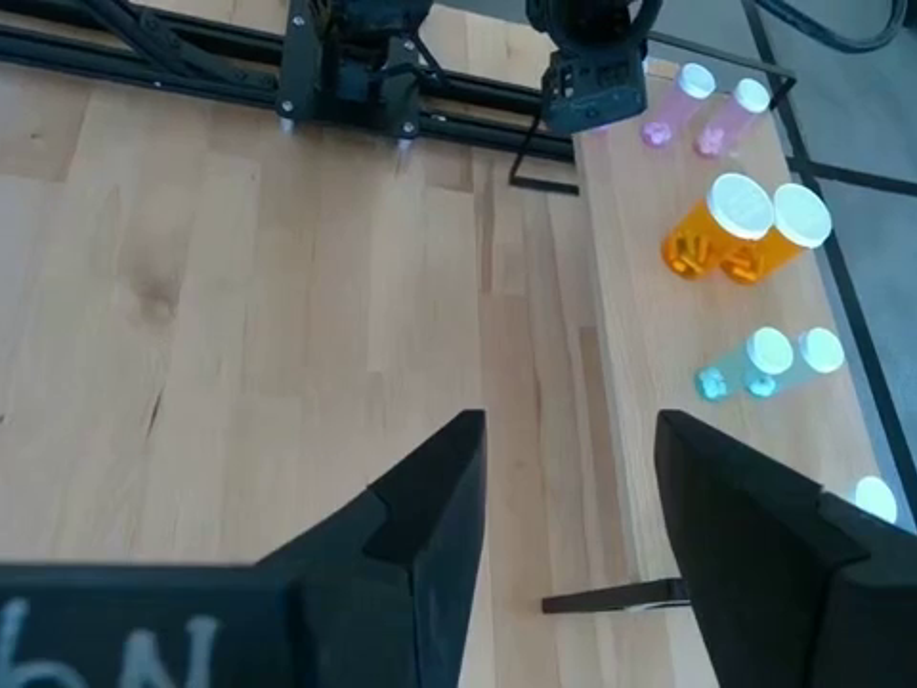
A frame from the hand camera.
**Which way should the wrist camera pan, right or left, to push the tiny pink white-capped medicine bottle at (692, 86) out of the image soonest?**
left

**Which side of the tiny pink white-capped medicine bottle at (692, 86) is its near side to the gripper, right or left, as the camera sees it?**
left

